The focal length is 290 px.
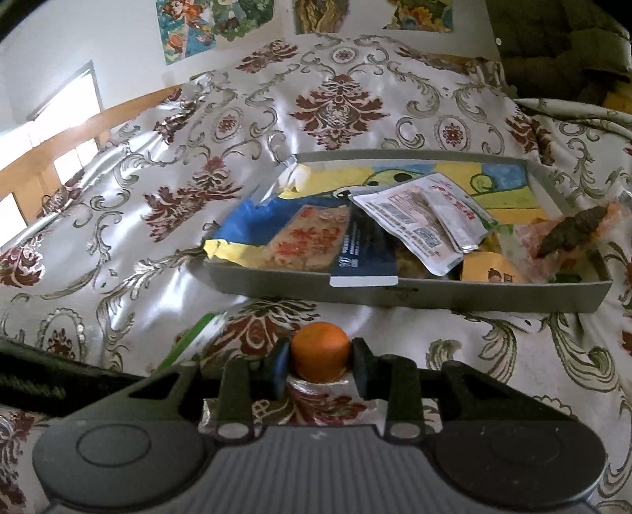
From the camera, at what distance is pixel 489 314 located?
0.599 ft

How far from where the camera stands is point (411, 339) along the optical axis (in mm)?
188

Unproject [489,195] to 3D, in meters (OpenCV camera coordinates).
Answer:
(0.212, -0.098, 0.312)

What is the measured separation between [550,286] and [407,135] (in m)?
0.34

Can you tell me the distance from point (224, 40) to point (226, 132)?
71.3cm

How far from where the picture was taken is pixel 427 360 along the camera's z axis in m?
0.17

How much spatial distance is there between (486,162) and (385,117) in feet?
0.61

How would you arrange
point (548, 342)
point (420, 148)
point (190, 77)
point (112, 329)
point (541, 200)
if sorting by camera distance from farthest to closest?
point (190, 77), point (420, 148), point (541, 200), point (112, 329), point (548, 342)

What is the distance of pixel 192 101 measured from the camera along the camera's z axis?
589 millimetres

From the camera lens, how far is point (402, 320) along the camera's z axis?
0.667 ft

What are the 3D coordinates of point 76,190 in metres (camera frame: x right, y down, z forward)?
(-0.421, -0.145, 0.361)

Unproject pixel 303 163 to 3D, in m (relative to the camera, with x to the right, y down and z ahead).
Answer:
(-0.024, -0.165, 0.412)

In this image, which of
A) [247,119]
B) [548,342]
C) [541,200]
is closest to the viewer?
[548,342]

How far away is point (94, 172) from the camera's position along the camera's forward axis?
1.259 feet

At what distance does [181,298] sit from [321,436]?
0.749 ft

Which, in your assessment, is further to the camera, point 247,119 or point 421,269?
point 247,119

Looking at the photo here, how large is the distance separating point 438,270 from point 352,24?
0.97 meters

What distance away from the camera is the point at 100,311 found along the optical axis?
20.5 cm

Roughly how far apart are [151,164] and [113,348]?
37.4cm

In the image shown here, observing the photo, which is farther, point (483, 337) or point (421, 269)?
point (421, 269)

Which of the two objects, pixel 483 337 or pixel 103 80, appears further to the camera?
pixel 103 80

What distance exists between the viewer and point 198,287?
0.26 meters

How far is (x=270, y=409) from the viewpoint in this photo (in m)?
0.16
